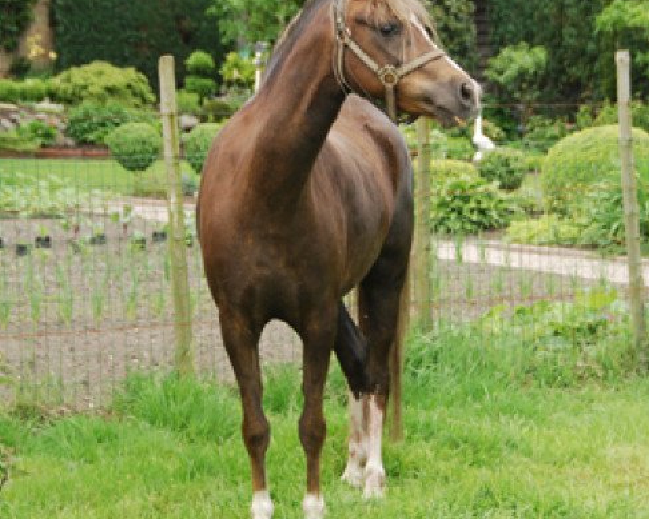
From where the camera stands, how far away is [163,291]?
869cm

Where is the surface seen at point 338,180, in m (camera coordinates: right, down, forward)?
(0.06, -0.32, 4.84)

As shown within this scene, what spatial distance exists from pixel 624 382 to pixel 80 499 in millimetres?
3456

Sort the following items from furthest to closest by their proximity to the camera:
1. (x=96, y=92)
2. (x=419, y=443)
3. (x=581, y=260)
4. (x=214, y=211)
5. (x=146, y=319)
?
(x=96, y=92) > (x=581, y=260) > (x=146, y=319) > (x=419, y=443) > (x=214, y=211)

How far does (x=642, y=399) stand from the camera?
22.1 ft

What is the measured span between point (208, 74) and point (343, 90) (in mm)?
21542

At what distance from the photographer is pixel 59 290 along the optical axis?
27.8 feet

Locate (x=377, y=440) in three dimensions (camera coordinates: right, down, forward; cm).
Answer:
(23, 81, 535)

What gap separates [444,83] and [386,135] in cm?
160

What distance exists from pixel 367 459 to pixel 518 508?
793 mm

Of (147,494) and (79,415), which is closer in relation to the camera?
(147,494)

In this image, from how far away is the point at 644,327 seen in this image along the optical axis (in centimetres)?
732

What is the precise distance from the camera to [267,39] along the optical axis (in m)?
25.2

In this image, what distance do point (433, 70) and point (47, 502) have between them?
7.89 feet

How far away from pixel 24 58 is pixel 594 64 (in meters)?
11.6

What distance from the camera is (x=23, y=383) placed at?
631 centimetres

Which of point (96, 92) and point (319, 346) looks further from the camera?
point (96, 92)

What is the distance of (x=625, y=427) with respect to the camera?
6.08 meters

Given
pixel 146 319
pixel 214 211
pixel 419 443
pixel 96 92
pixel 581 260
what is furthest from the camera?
pixel 96 92

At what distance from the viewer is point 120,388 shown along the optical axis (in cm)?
642

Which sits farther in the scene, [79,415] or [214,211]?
[79,415]

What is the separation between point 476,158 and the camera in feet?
55.2

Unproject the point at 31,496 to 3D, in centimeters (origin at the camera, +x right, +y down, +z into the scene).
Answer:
(-121, 98, 501)
